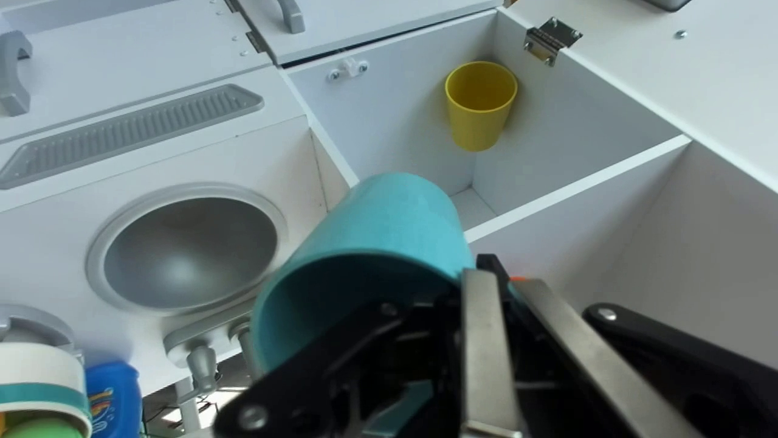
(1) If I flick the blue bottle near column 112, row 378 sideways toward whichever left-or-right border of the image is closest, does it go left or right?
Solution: left
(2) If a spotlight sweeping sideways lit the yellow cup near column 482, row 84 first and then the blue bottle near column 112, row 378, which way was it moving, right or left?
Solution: left
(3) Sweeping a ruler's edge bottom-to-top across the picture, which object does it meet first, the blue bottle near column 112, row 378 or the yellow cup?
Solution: the blue bottle
